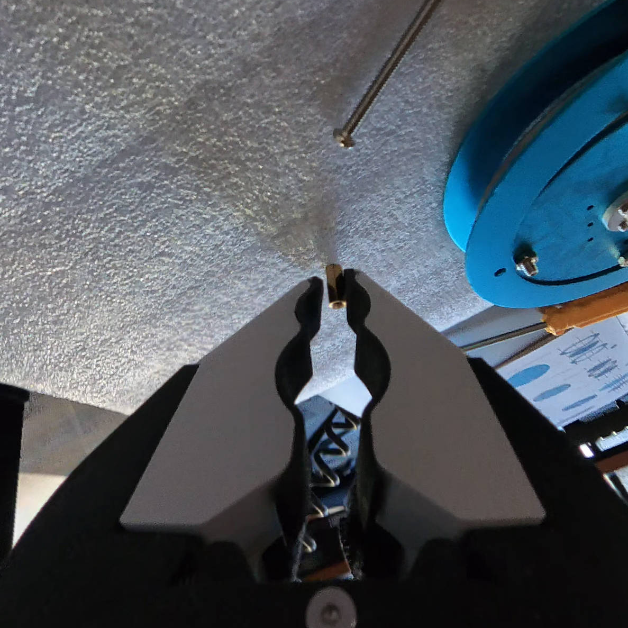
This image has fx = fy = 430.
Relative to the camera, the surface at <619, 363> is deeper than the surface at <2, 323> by 25.7 cm.
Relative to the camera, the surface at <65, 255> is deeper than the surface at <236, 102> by 2.1 cm.
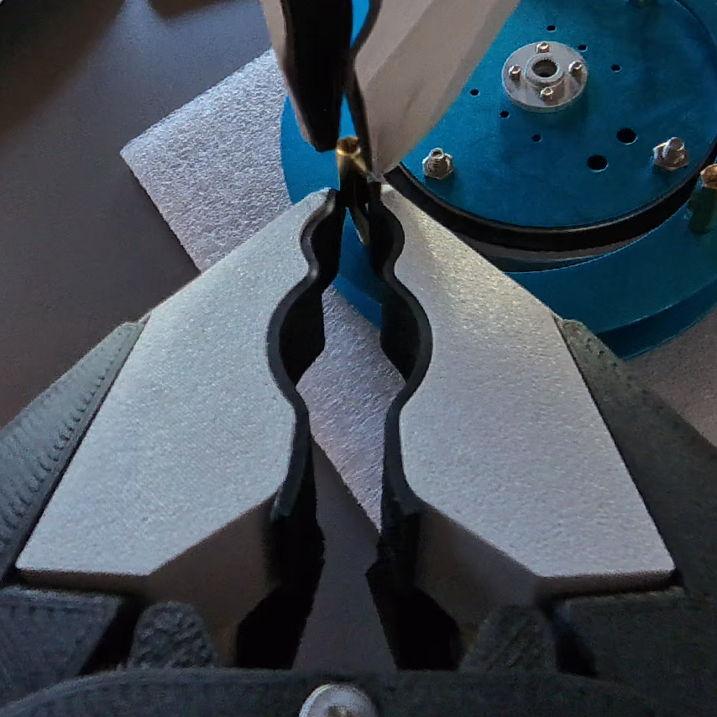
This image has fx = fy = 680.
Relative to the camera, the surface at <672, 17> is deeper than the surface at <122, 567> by 8.3 cm.
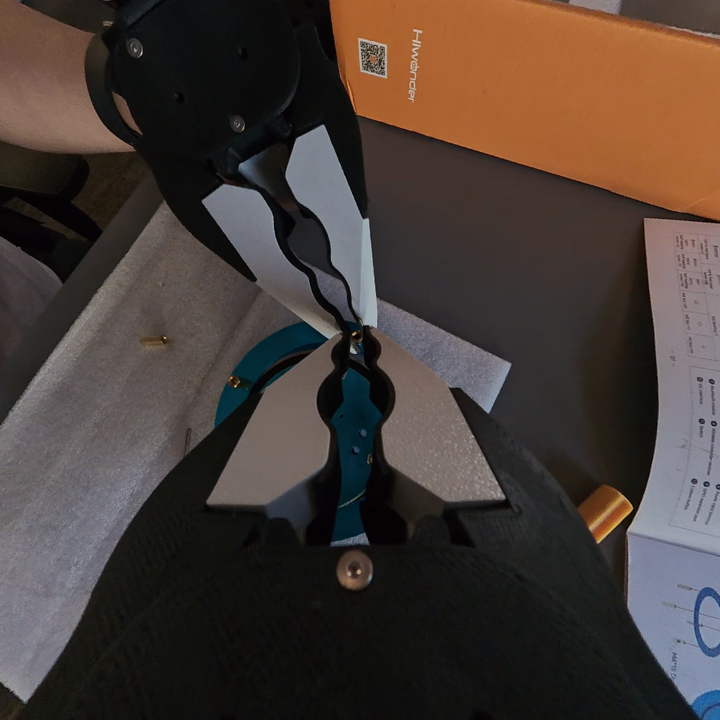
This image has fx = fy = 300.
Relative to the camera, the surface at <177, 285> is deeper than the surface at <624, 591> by 5.0 cm.
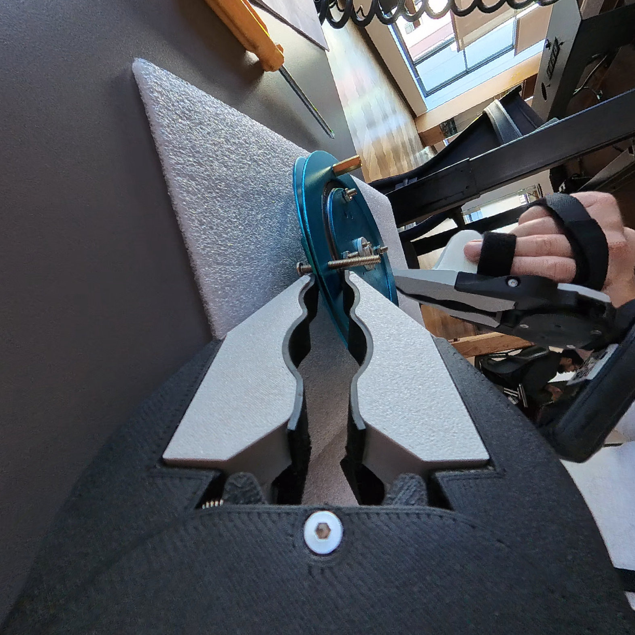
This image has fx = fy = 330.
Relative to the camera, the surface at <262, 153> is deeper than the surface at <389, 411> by 10.3 cm.
